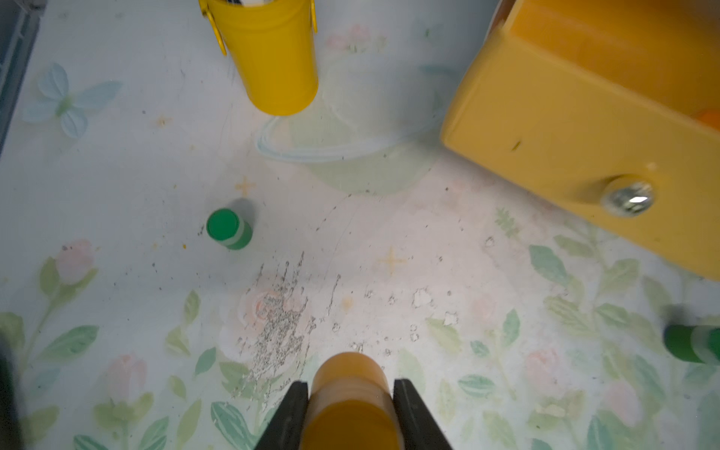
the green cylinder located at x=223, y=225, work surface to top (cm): 3.5
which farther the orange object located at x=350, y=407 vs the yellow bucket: yellow bucket
